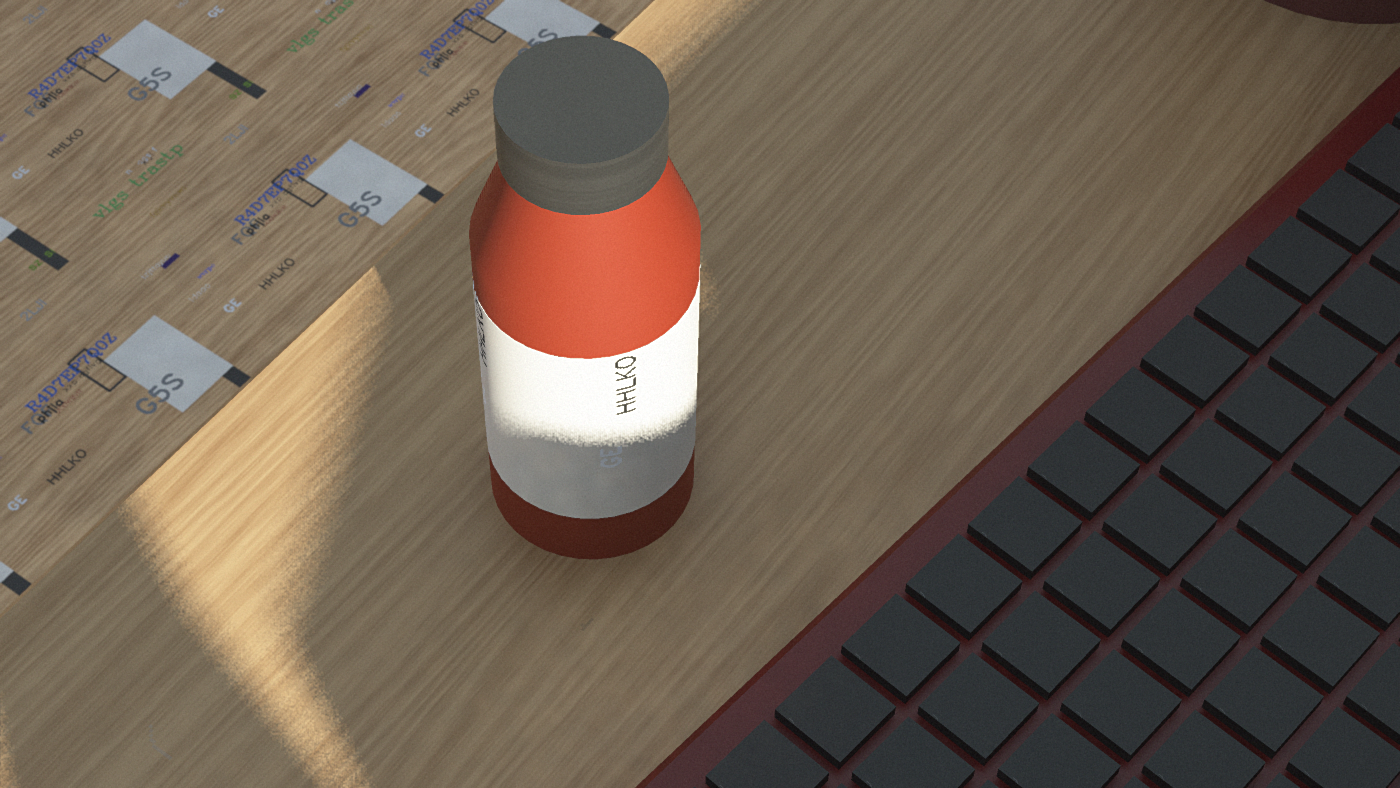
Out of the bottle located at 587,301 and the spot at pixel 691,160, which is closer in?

The bottle located at 587,301, it seems.

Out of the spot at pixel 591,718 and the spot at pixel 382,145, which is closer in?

The spot at pixel 591,718, it seems.

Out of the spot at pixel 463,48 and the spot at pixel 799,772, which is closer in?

The spot at pixel 799,772, it seems.

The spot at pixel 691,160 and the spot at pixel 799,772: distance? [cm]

It's about 16.7cm.

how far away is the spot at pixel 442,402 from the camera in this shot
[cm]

Somewhere near 51.0cm.

